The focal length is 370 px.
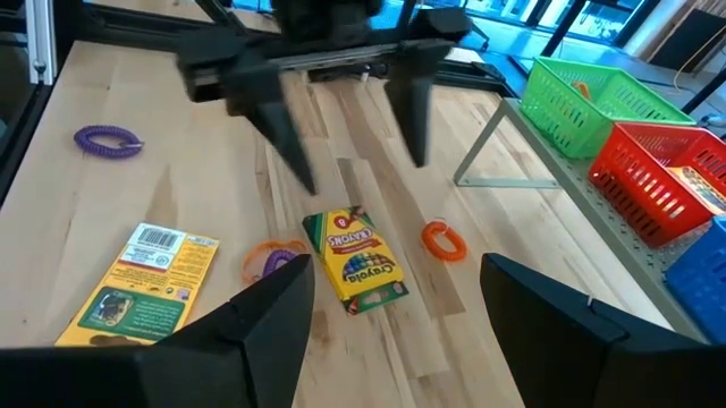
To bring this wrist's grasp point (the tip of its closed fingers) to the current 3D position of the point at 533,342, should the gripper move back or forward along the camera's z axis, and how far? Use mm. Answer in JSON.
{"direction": "back", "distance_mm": 30}

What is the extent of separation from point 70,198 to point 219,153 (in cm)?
14.5

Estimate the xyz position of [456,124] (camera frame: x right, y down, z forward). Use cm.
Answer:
(14.5, -13.2, 62.7)

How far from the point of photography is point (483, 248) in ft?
1.459

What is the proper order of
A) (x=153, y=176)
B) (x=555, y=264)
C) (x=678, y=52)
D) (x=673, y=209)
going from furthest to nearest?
1. (x=678, y=52)
2. (x=555, y=264)
3. (x=153, y=176)
4. (x=673, y=209)

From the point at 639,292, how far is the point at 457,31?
44.1cm

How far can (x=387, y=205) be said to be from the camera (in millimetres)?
447

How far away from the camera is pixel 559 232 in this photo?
50.9 cm

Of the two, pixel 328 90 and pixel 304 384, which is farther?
pixel 328 90

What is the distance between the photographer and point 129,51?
0.499 m

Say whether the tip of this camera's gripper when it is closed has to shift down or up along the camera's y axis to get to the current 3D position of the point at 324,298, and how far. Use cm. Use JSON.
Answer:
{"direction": "down", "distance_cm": 7.2}

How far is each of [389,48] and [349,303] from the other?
223 millimetres

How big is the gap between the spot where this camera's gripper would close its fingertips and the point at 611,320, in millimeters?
55

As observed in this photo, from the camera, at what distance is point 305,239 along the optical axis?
1.240 feet

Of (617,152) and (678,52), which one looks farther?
(678,52)

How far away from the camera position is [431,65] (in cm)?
23.7

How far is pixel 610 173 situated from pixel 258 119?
0.307 metres

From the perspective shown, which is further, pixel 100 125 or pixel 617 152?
pixel 100 125

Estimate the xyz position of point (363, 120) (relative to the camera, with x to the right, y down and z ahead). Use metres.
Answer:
(-0.012, -0.121, 0.553)

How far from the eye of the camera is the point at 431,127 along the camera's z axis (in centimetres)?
59.7

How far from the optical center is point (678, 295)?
0.268m

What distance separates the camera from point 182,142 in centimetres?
41.8

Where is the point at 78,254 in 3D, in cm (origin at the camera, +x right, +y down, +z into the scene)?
(-24.3, 4.4, 30.0)

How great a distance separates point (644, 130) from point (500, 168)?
24.9cm

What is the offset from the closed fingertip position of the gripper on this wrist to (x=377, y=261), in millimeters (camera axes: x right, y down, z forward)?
(-5, 43, 264)

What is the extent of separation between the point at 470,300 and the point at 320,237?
17.1 cm

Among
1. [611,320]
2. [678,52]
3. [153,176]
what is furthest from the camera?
[678,52]
